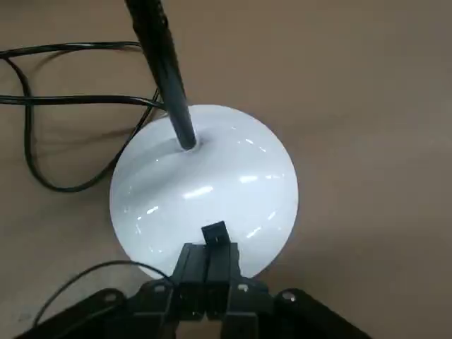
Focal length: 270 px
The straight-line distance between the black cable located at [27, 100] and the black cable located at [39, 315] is 14.4 cm.
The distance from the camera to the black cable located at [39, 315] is 18.6 cm.
